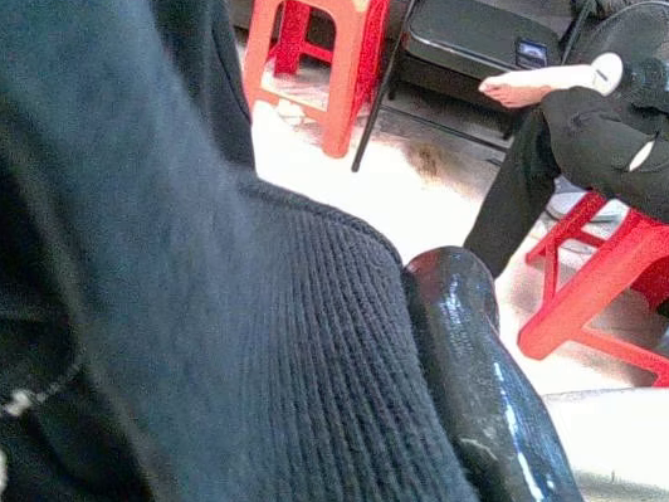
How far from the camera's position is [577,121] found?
76.5 centimetres

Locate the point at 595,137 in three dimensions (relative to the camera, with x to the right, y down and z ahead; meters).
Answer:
(0.390, -0.169, 0.742)

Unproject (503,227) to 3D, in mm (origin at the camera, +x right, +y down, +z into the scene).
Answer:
(326, -46, 967)

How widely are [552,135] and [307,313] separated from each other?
32.79 inches

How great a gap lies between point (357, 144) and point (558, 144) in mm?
755

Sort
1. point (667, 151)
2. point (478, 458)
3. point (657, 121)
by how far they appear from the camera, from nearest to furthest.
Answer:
point (478, 458) < point (667, 151) < point (657, 121)

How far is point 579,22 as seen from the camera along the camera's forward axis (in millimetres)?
1222

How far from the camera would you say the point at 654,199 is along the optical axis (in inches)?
28.51

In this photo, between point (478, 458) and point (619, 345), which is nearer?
point (478, 458)

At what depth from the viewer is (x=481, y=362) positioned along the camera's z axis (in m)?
0.062

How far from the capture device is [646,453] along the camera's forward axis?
29.1cm

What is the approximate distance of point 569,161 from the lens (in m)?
0.769

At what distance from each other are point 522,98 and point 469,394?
1.103 meters

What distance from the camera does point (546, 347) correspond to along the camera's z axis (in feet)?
3.458

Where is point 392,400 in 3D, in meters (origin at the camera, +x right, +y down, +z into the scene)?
(0.007, 0.017, 0.058)

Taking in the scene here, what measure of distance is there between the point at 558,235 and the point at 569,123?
0.480 meters

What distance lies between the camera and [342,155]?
1.423m

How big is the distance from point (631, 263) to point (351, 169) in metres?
0.757

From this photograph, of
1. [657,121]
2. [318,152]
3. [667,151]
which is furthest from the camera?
[318,152]

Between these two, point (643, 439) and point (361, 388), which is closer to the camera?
point (361, 388)

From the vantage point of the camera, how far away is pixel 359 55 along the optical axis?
1.216m

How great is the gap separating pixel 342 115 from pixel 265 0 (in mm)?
321

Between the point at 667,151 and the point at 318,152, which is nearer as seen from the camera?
the point at 667,151
